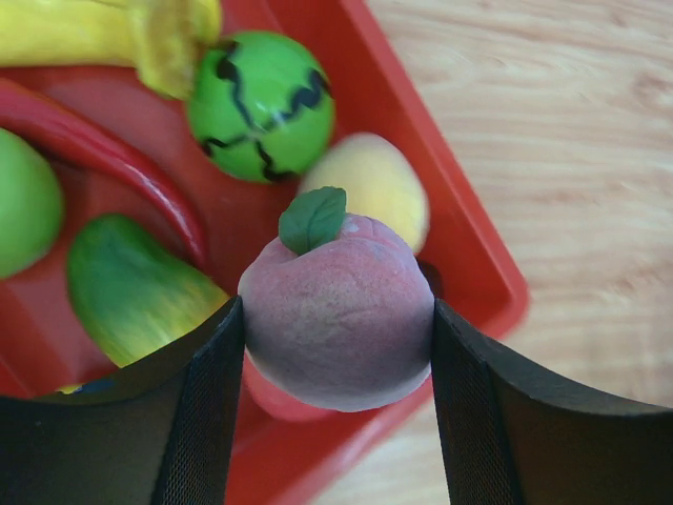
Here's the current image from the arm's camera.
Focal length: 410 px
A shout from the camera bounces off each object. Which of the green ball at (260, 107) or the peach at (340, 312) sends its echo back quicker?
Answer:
the peach
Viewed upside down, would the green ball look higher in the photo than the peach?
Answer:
no
